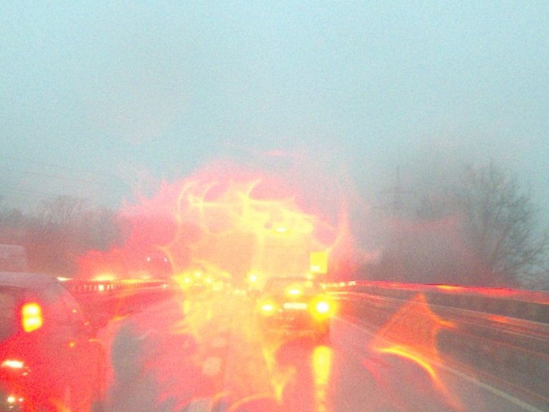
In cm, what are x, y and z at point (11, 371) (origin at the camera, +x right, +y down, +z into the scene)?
(-183, 109, 749)

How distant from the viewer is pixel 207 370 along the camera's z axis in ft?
53.4

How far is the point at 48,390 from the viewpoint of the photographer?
7.62 meters

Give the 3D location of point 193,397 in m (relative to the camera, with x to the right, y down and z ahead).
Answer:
(-0.96, 2.16, 12.80)

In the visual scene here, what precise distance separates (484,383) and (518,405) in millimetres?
2284

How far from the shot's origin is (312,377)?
23969 millimetres

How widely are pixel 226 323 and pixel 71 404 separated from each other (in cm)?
1583

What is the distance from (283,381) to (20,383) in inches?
661

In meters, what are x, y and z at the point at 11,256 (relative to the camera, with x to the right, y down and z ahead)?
(-1.86, 0.34, 7.62)

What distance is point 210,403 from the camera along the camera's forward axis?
488 inches

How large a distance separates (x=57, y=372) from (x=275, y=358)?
16.4 meters

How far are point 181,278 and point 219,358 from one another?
46992 mm

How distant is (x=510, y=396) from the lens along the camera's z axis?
43.9ft

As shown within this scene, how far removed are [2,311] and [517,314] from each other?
12184 millimetres

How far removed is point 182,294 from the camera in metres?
65.1

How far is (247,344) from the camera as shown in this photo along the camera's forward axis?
78.0ft

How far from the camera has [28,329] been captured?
7.69m

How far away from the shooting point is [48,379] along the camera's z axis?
7.62 meters
